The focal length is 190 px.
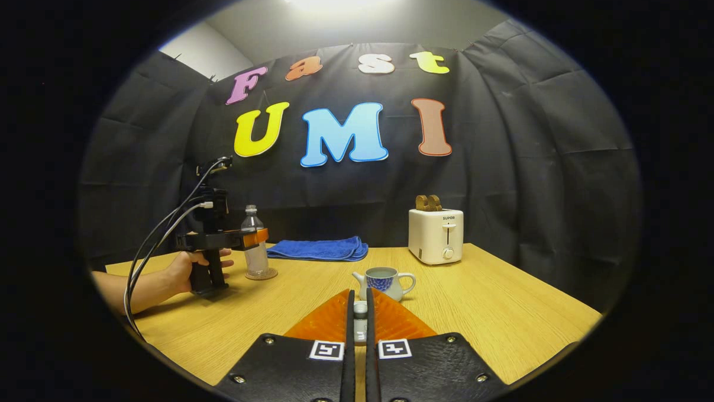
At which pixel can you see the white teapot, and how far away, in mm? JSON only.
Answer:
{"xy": [385, 282], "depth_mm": 276}

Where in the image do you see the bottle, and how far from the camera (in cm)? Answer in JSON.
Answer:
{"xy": [257, 260], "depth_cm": 39.4}

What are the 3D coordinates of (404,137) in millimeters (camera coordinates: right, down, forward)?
(188, -291, 701)

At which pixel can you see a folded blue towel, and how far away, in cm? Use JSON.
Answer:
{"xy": [319, 248], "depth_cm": 61.3}

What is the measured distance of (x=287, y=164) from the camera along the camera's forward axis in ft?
2.390

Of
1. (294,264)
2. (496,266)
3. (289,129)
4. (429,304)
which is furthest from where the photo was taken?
(289,129)

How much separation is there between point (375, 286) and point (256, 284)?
28.1cm

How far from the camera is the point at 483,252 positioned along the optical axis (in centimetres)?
52.4

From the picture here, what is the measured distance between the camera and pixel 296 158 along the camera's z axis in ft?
2.382

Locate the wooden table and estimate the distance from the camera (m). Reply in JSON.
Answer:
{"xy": [481, 311], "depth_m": 0.208}

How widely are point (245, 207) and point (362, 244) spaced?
55.1cm

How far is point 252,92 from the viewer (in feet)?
2.583

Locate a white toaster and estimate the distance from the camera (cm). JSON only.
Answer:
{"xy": [435, 234], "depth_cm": 45.8}

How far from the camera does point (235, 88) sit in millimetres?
789

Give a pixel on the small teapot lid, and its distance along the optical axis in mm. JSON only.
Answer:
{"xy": [360, 314], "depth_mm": 98}

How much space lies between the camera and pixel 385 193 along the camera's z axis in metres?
0.702

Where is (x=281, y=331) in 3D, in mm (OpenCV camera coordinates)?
(-110, 212, 195)

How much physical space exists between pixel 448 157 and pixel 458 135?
13.8cm

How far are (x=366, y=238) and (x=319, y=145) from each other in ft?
1.486

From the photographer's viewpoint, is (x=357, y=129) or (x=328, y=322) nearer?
(x=328, y=322)

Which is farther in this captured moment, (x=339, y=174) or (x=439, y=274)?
(x=339, y=174)

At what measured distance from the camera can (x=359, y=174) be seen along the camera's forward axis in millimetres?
707

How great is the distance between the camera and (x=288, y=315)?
24.5cm
